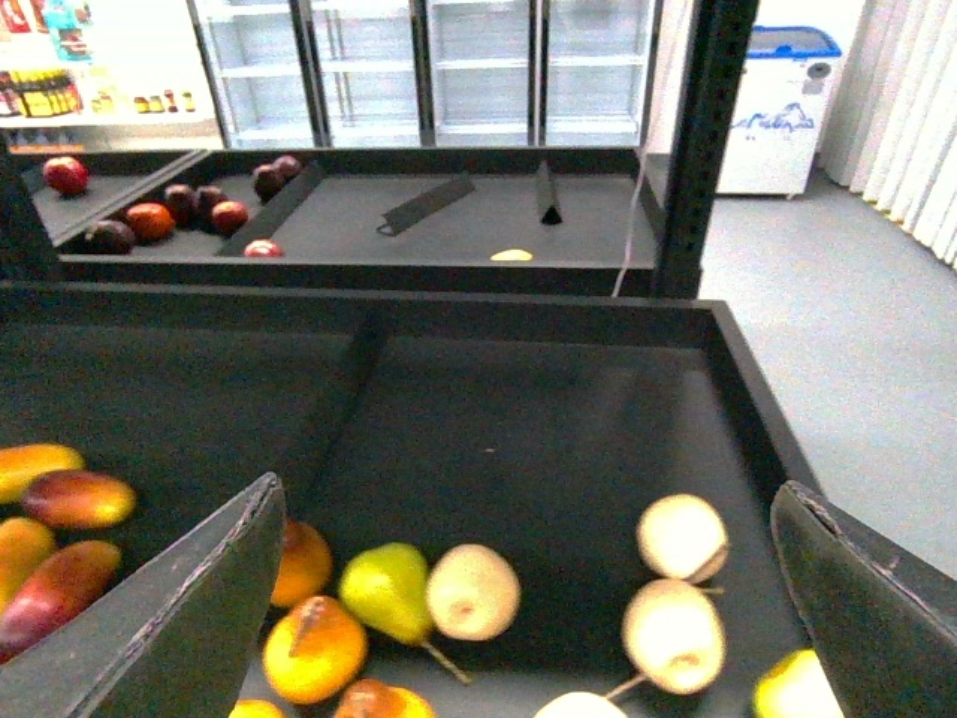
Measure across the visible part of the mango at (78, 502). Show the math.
True size ≈ 6.1 cm
Opposite edges: (78, 470), (78, 528)
Apparent size = 528 − 470 = 58 px
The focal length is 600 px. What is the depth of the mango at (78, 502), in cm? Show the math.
Distance from the camera = focal length × true size ÷ apparent size = 600 × 6.1 ÷ 58 = 63.1 cm
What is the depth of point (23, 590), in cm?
49.3
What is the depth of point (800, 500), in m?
0.093
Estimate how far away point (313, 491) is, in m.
0.667
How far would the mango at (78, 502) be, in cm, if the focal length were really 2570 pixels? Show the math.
Distance from the camera = focal length × true size ÷ apparent size = 2570 × 6.1 ÷ 58 = 270.3 cm
